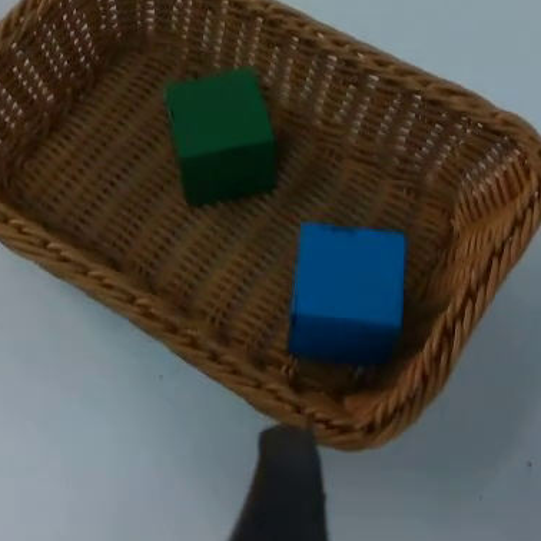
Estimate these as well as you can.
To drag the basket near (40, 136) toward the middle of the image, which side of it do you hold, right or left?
Right
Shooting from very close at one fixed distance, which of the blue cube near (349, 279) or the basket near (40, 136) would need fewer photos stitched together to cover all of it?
The blue cube
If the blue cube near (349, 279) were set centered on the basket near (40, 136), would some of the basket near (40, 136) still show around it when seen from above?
Yes
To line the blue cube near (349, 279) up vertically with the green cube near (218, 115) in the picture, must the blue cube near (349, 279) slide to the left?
Yes
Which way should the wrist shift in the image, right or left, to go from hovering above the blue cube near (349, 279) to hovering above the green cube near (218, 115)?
Left
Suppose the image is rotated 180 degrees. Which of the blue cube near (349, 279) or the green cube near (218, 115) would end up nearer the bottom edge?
The green cube
